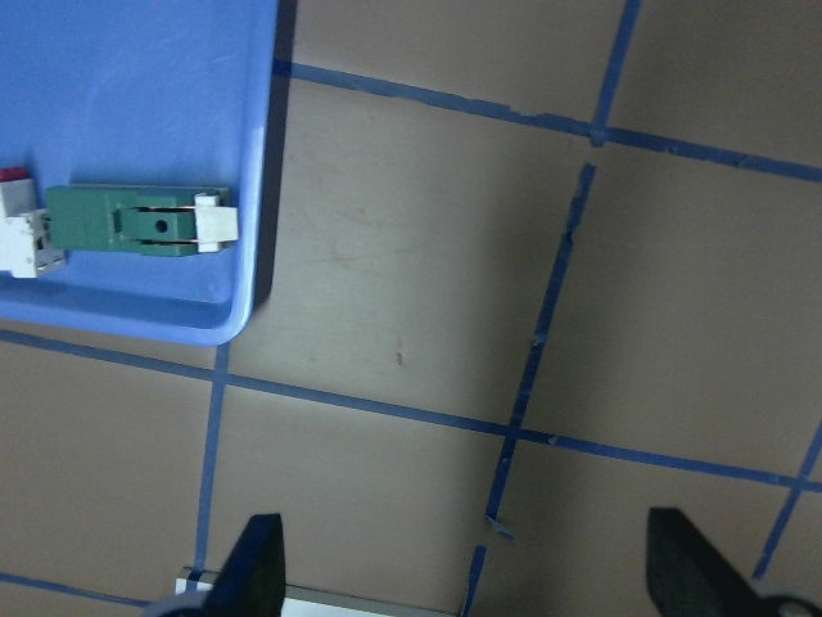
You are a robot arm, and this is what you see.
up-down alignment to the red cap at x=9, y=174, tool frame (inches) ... 4.9 up
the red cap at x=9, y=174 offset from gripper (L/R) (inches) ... 11.9 left
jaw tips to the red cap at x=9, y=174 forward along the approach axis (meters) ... 0.275
